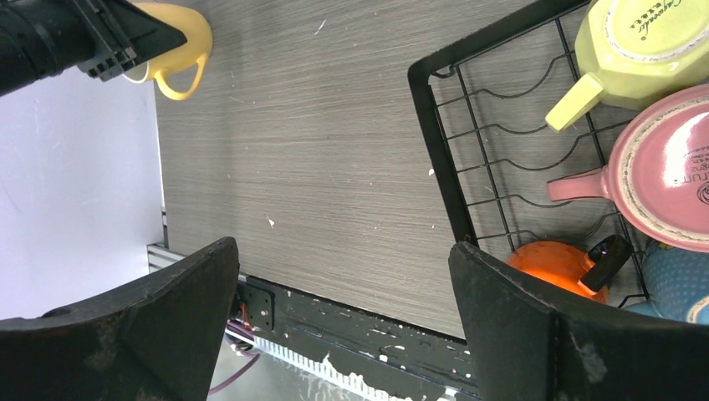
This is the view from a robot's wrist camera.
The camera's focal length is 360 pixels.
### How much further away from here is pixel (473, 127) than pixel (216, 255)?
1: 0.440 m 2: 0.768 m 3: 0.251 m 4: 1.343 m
3

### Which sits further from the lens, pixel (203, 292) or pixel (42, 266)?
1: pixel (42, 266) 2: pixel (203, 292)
1

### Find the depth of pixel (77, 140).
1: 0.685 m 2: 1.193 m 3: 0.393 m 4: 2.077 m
1

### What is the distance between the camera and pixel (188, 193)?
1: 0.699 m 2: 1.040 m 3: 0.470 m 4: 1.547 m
1

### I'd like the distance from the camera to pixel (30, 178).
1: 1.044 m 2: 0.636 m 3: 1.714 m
2

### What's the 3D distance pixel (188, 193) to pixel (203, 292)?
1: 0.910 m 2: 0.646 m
2

